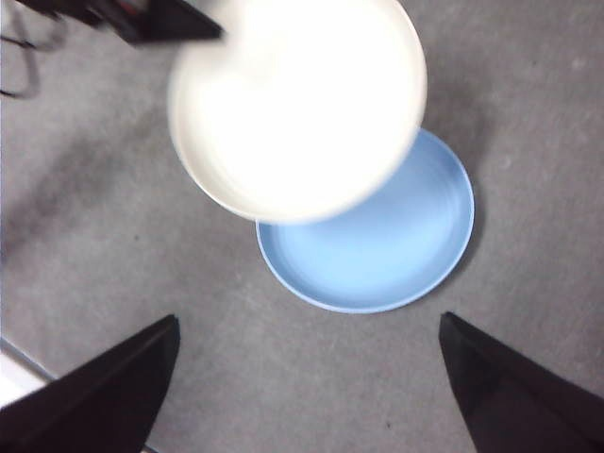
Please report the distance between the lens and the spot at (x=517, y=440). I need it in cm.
~8.5 centimetres.
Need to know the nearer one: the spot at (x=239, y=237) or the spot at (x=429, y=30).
The spot at (x=239, y=237).
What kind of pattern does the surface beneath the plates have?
Mottled, with small light specks
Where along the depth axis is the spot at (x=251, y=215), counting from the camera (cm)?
~32.7 centimetres.
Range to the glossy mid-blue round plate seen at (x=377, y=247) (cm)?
~39.5 centimetres.
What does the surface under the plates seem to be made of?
Stone or concrete
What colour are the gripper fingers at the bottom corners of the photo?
The gripper fingers are black.
